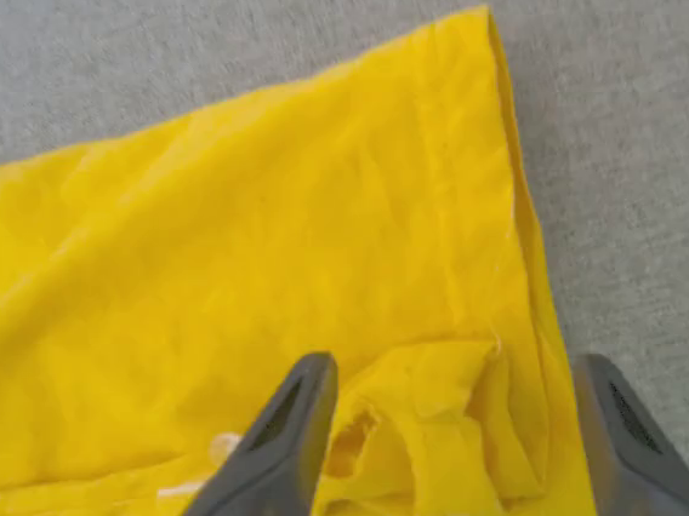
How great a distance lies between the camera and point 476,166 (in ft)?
0.393

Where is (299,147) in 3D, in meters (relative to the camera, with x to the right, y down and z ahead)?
(-0.009, -0.024, 0.135)

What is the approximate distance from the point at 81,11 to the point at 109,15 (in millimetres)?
11

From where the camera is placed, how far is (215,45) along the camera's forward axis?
0.168 metres

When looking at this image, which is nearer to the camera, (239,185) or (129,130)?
(239,185)

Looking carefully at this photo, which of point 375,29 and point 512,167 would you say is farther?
point 375,29

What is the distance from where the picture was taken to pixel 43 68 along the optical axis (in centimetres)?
19.0

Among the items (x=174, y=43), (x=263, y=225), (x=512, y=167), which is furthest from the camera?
(x=174, y=43)

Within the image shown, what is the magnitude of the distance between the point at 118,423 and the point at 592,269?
0.117m

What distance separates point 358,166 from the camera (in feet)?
0.428

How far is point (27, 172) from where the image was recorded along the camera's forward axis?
0.167 metres

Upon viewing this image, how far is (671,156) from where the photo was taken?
12.1 centimetres

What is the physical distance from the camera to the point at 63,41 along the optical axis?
0.621 ft

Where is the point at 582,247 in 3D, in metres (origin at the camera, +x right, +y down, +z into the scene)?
(0.052, -0.003, 0.126)

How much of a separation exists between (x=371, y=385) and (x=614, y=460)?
0.055 m

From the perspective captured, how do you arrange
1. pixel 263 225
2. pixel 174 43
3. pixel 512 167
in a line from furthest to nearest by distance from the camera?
pixel 174 43 > pixel 263 225 > pixel 512 167

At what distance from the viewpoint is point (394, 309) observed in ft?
0.420

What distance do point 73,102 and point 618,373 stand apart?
16.2 cm

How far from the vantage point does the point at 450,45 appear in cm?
12.2

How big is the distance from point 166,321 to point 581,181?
10.1cm

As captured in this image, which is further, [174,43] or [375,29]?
[174,43]

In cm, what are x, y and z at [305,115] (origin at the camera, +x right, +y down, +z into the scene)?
(-0.8, -3.0, 13.4)

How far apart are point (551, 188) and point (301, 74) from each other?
6.9 centimetres
